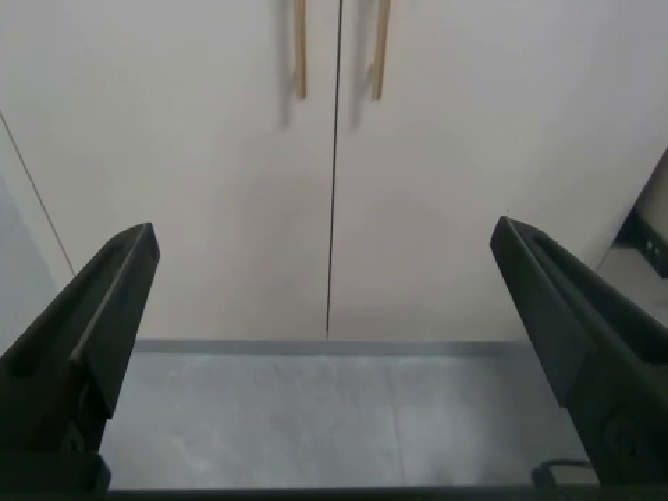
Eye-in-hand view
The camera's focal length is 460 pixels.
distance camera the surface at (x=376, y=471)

Close to 74.3 centimetres.

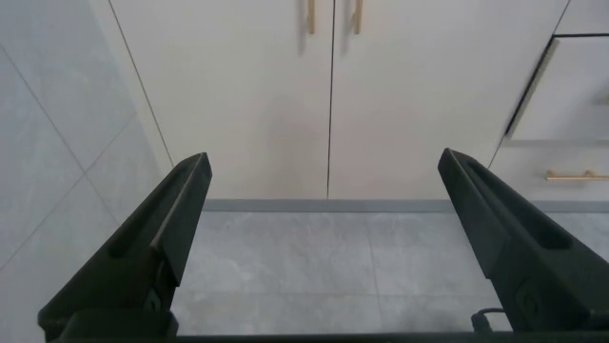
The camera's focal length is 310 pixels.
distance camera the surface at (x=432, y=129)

Close to 70.3 centimetres.

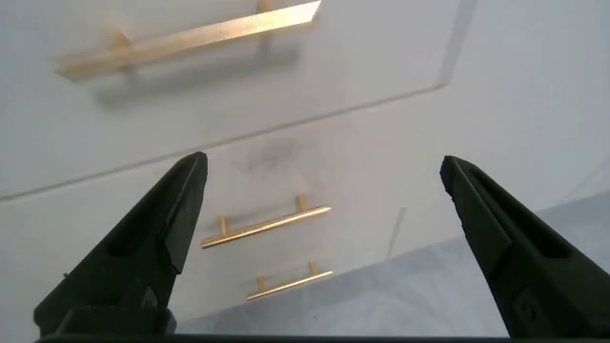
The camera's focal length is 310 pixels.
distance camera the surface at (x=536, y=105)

Close to 31.9 centimetres.

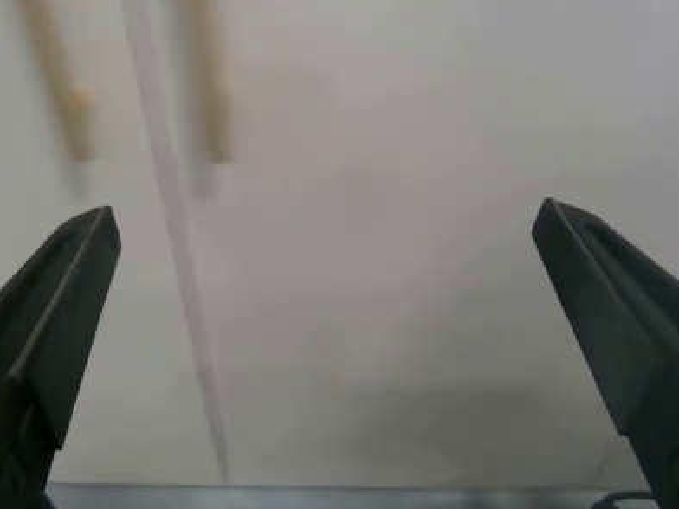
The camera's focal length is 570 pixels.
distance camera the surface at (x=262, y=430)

Close to 52.1 centimetres.

